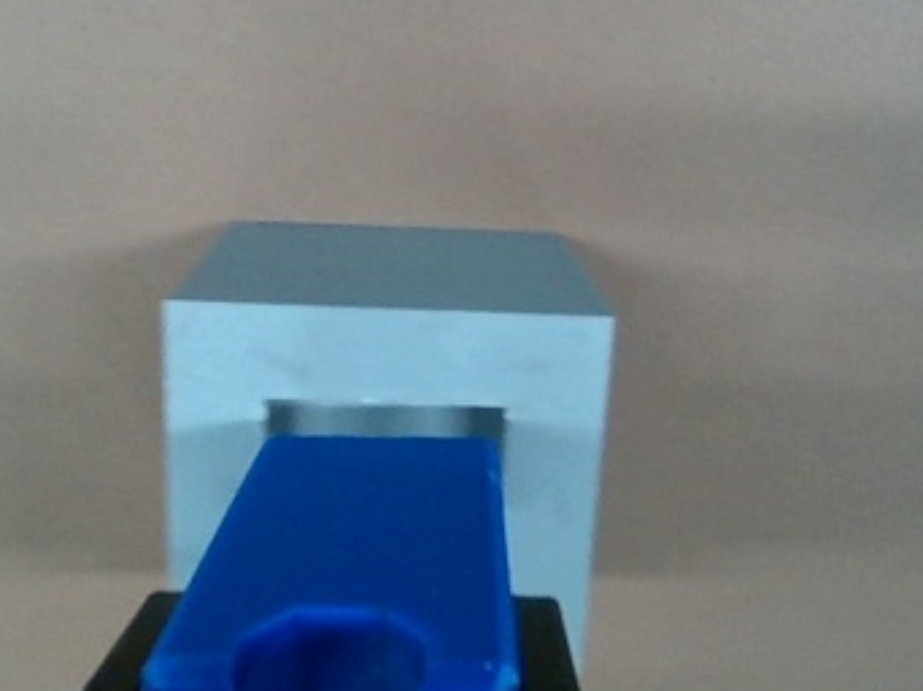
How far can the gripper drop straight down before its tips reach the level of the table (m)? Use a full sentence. The tool tip's height over the table is 0.141 m.
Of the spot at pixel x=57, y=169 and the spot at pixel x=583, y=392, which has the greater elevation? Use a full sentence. The one that's higher is the spot at pixel x=583, y=392.
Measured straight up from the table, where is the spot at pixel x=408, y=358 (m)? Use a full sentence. Relative to the table, the height of the spot at pixel x=408, y=358 is 0.079 m.
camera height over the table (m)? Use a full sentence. The camera is 0.280 m above the table.
